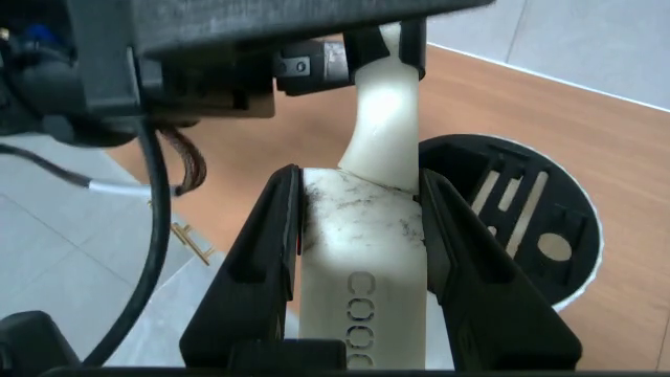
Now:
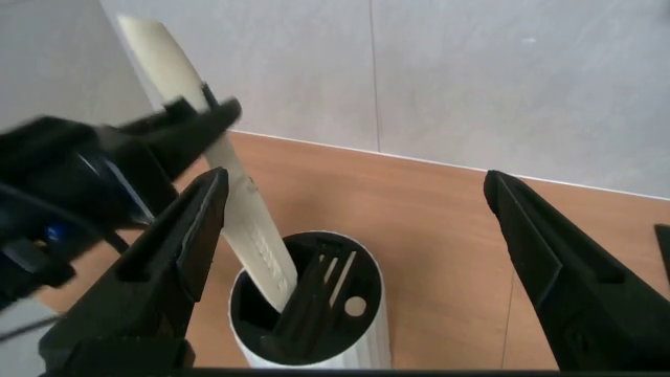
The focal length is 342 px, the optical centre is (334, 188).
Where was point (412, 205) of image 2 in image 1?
[539, 134]
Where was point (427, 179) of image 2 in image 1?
[563, 105]
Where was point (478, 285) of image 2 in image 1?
[624, 243]
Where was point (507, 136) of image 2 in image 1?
out of view
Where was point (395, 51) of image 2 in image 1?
out of view
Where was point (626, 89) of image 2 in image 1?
out of view
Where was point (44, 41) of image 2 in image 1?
out of view
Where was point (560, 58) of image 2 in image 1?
out of view
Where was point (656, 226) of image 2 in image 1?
out of view
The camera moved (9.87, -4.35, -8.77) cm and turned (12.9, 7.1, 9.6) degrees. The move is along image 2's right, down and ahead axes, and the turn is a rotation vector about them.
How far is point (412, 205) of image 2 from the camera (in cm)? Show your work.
Same point in image 1: (539, 134)
Lens distortion: small
Without the rotation = (539, 134) rotated by (-12.9, -7.1, -9.6) degrees = (477, 185)
Disparity in x = 477 - 412 = 65 px
Pixels from centre = 477 - 334 = 143 px
Depth = (focal length * move right - pixels from centre * move ahead) / disparity = (342 * 9.87 - 143 * (-8.77)) / 65 = (3375.54 - (-1254.11)) / 65 = 4629.65 / 65 = 71.2 cm
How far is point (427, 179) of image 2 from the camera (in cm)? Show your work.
Same point in image 1: (563, 105)
Lens distortion: small
Without the rotation = (563, 105) rotated by (-12.9, -7.1, -9.6) degrees = (490, 157)
Disparity in x = 490 - 427 = 63 px
Pixels from centre = 490 - 334 = 156 px
Depth = (focal length * move right - pixels from centre * move ahead) / disparity = (342 * 9.87 - 156 * (-8.77)) / 63 = (3375.54 - (-1368.12)) / 63 = 4743.66 / 63 = 75.3 cm
